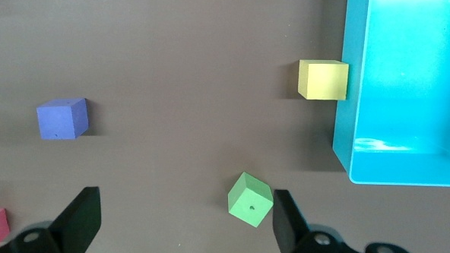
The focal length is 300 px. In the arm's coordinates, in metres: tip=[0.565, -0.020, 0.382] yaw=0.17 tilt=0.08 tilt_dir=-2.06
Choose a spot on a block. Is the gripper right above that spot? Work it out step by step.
Block: at (249, 197)
Spot straight below the gripper: (211, 83)
Gap right in the image ≈ 0.068 m
Gap up in the image ≈ -0.197 m
Image right, in the arm's axes = (cos(yaw), sin(yaw)) = (cos(0.17), sin(0.17)) = (0.986, 0.169)
Image up, in the arm's axes = (-sin(yaw), cos(yaw)) = (-0.169, 0.986)
Move = gap right × image right + gap up × image up = 0.068 × (0.986, 0.169) + (-0.197) × (-0.169, 0.986) = (0.100, -0.183) m
Target = tip + move = (0.565, -0.020) + (0.100, -0.183) = (0.665, -0.203) m
Distance to move = √(0.100² + (-0.183)²) = 0.209 m
Lined up (within 0.02 m)? 0.209 ≥ 0.02, so no
